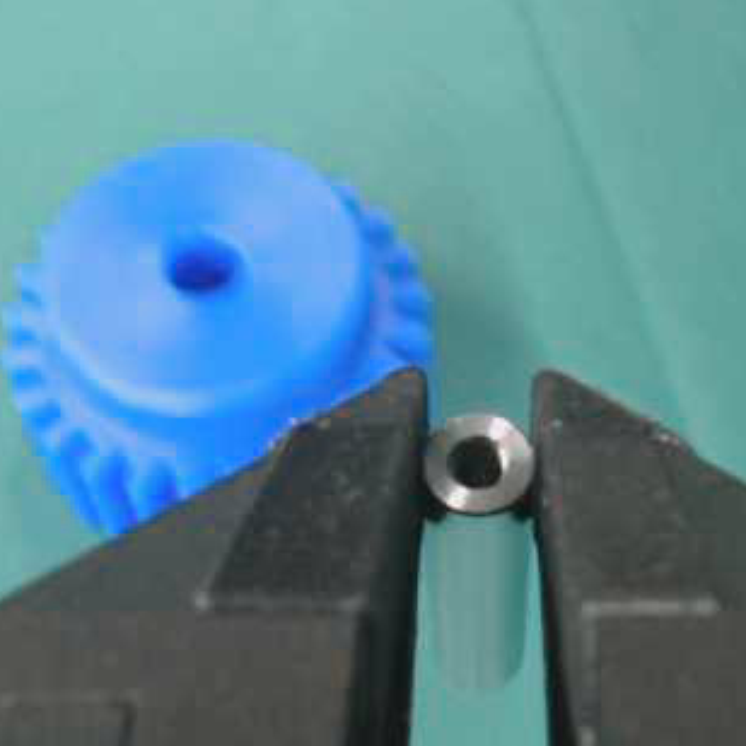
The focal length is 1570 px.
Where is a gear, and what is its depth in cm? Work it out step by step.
Location: (208, 368)
Opposite edges: (17, 407), (373, 208)
Size in pixels = √((373 − 17)² + (407 − 208)²) = 408 px
True size ≈ 7.6 cm
Depth = focal length × true size / size in pixels = 1570 × 7.6 / 408 = 29.2 cm
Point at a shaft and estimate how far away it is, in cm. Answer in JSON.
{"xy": [481, 467], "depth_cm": 14.5}
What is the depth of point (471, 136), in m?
0.356
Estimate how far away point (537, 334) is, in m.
0.325
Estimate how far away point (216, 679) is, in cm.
8.5
